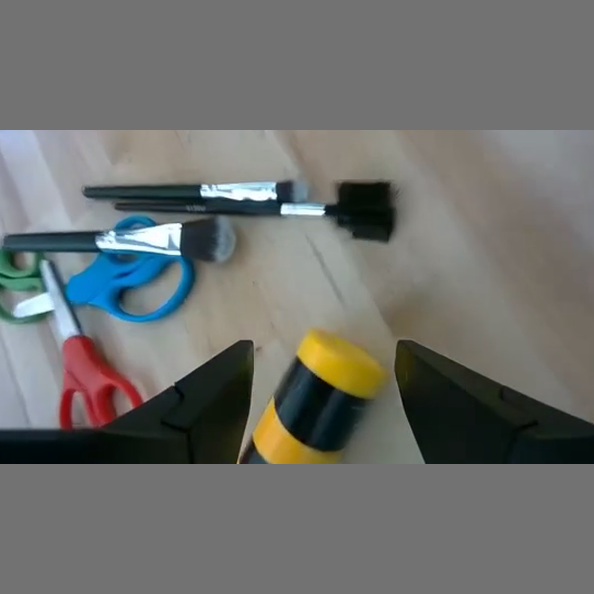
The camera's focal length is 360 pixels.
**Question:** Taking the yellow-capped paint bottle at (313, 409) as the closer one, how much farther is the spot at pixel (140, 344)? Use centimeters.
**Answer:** around 6.7 centimeters

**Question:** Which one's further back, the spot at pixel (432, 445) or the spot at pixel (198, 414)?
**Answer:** the spot at pixel (432, 445)

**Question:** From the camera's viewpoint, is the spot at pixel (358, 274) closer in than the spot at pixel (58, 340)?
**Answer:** yep

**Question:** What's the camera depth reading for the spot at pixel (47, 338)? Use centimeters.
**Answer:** around 21.5 centimeters

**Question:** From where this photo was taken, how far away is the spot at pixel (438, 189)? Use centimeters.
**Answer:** around 14.1 centimeters

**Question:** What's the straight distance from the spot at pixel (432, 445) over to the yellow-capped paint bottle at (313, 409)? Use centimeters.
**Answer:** around 4.7 centimeters

